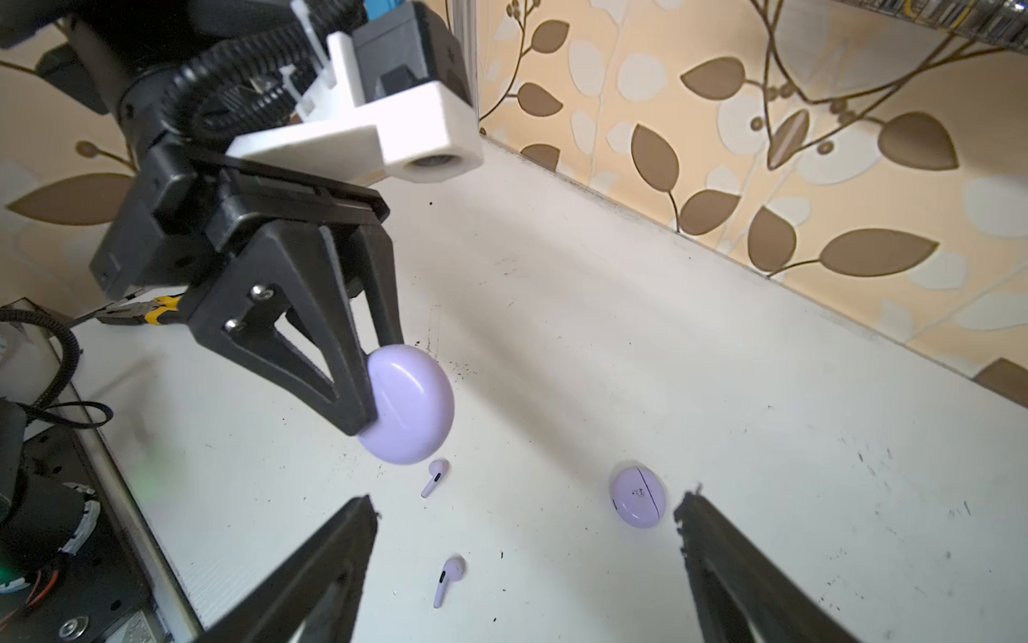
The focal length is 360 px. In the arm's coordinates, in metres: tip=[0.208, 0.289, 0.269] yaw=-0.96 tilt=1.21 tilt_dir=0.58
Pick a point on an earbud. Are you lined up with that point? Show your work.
Earbud: pixel (451, 574)
Spot straight below the gripper: (496, 617)
Error right in the picture ≈ -0.038 m
Error up in the picture ≈ 0.026 m
Picture right, in the arm's axes = (cos(yaw), sin(yaw)) = (cos(-0.96), sin(-0.96)) = (0.574, -0.819)
Picture up, in the arm's axes = (-sin(yaw), cos(yaw)) = (0.819, 0.574)
Move = error right × picture right + error up × picture up = -0.038 × (0.574, -0.819) + 0.026 × (0.819, 0.574) = (-0.001, 0.046) m
Target = tip + move = (0.208, 0.289) + (-0.001, 0.046) = (0.207, 0.335) m
Distance to move = √((-0.001)² + 0.046²) = 0.046 m
Lined up (within 0.02 m)? 0.046 ≥ 0.02, so no
